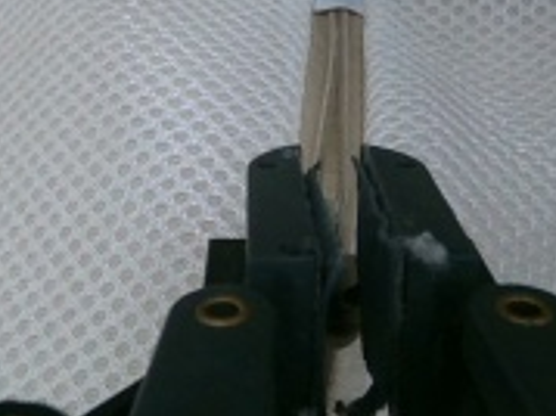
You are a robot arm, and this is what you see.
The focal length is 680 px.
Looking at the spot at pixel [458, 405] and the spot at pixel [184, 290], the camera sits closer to the spot at pixel [458, 405].
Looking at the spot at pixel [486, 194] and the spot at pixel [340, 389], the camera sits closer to the spot at pixel [340, 389].
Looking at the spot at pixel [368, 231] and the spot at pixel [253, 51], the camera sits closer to the spot at pixel [368, 231].
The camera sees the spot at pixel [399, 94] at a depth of 153 mm.
